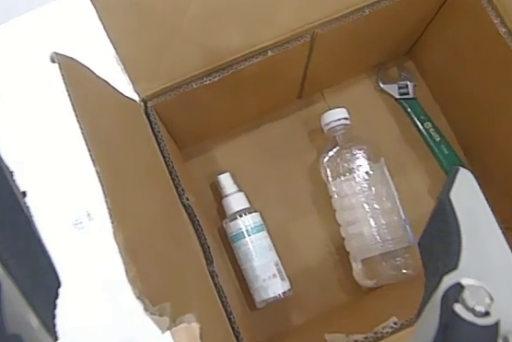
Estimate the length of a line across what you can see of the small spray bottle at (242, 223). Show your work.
Physical span ≈ 14.0 cm
Opposite edges: (222, 173), (275, 300)
Span in the image = √((275 − 222)² + (300 − 173)²) = 138 px
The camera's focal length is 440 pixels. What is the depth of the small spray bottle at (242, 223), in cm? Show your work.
Depth = focal length × physical span ÷ span in the image = 440 × 14.0 ÷ 138 = 44.6 cm
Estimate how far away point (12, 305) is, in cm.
8.5
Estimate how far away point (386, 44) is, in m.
0.464
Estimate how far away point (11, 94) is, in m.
0.540
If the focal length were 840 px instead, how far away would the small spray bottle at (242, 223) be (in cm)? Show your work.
Depth = focal length × physical span ÷ span in the image = 840 × 14.0 ÷ 138 = 85.2 cm
